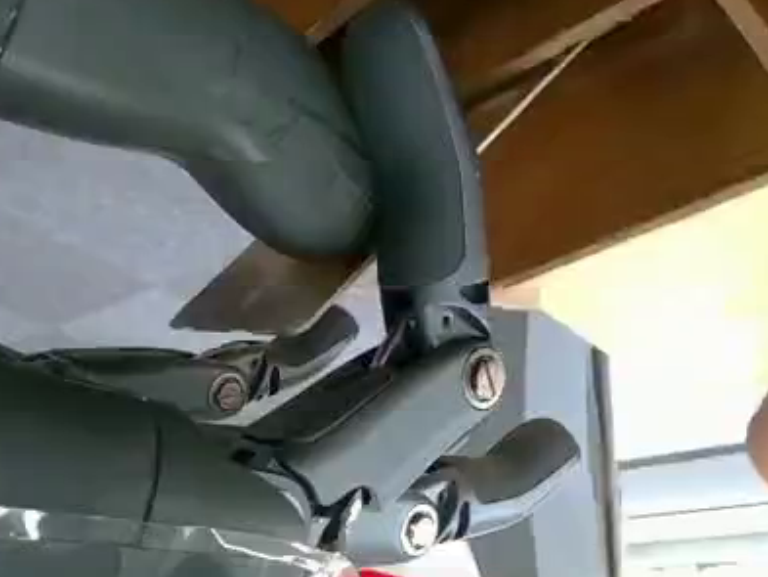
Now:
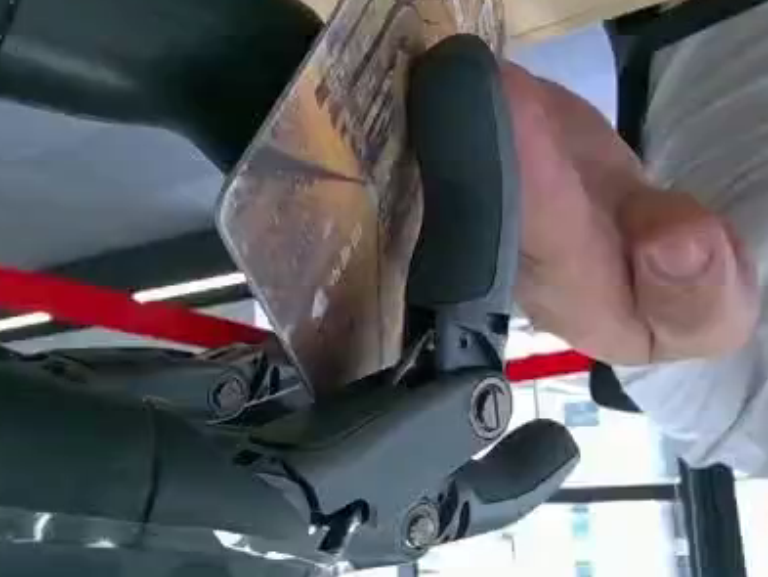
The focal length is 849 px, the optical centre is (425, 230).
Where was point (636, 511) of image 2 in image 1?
out of view
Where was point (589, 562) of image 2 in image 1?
out of view
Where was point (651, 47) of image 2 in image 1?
out of view
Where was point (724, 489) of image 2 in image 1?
out of view
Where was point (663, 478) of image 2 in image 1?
out of view
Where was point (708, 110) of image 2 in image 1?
out of view
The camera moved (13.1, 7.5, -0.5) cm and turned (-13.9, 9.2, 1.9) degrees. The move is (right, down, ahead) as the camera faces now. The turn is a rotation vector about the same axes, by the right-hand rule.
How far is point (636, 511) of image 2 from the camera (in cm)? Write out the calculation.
Same point in image 1: out of view, so can't triangulate
Depth by eye ≈ 362.8 cm
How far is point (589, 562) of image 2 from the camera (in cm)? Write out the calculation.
Same point in image 1: out of view, so can't triangulate
Depth by eye ≈ 366.0 cm
